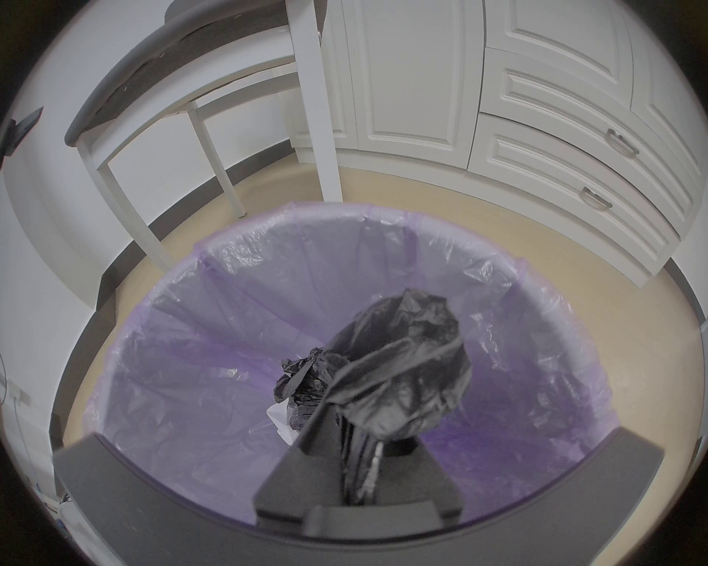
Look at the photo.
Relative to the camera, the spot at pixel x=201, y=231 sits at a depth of 59 cm.
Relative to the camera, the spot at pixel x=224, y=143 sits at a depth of 68 cm.
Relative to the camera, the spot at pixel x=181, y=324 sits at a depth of 9 cm.
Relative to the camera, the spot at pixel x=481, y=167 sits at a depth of 45 cm.
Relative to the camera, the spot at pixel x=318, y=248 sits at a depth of 11 cm.
